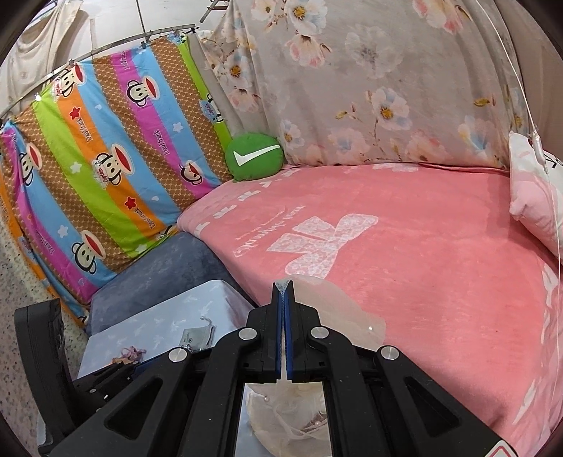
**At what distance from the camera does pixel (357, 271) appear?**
Around 43.0 cm.

